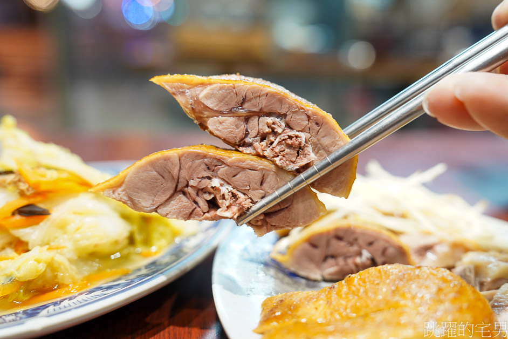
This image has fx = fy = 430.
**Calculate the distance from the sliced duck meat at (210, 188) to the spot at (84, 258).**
5.7 centimeters

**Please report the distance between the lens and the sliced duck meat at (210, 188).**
14.1 centimeters

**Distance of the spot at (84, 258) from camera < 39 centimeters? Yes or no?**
yes

